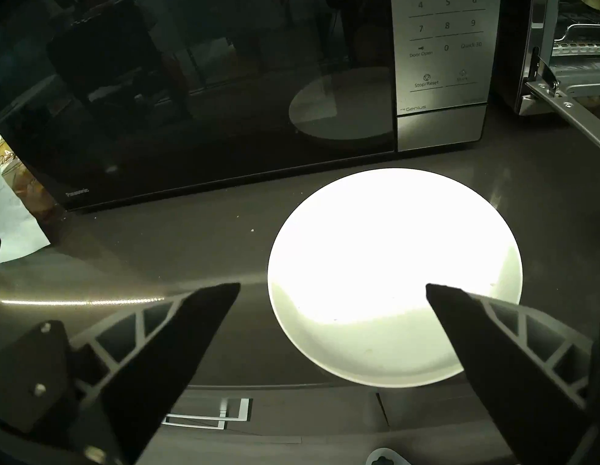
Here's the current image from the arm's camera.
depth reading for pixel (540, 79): 22.2cm.
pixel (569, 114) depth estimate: 18.2cm.
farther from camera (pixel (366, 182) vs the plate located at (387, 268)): Pixel (366, 182).
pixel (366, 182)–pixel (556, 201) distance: 17.1cm.
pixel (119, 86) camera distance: 24.5cm.
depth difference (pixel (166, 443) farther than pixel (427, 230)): 69.4cm.
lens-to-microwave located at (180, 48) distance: 21.9cm.
